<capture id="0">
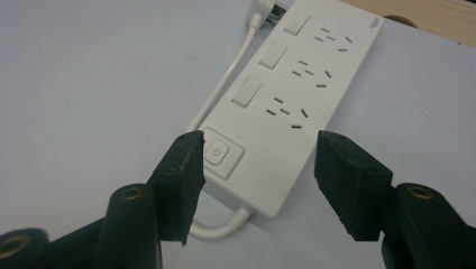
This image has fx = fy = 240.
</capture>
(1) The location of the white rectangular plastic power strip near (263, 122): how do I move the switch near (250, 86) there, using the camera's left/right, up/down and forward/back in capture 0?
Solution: Right: 0.9 centimeters; down: 3.1 centimeters; back: 1.1 centimeters
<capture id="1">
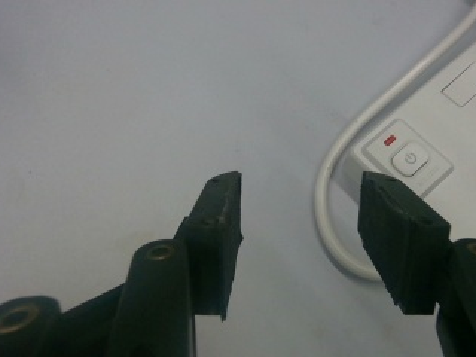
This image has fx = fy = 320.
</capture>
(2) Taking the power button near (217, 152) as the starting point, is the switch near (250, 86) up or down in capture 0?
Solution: Up
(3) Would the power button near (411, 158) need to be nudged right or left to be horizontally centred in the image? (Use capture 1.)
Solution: Left
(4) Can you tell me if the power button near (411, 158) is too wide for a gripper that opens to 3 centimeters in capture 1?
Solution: Nope
